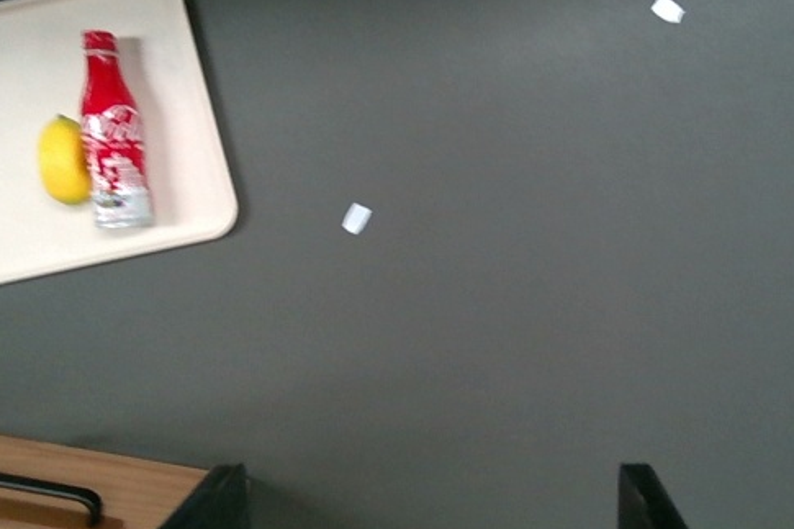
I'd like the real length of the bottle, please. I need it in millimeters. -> 187
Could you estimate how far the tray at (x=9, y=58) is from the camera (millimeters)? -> 620
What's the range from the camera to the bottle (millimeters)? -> 583
